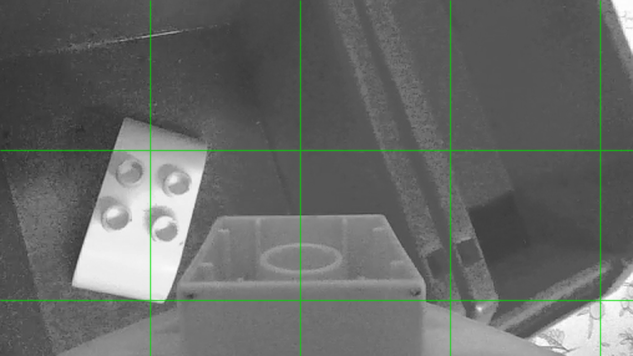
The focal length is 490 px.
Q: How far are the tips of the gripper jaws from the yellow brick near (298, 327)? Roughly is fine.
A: 4cm.
